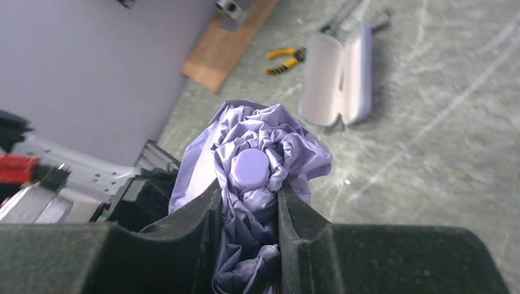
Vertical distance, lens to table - 43 cm
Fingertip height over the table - 31 cm
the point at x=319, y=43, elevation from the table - 5 cm
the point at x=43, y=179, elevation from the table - 38 cm
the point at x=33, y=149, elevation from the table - 31 cm
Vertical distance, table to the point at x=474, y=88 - 0 cm
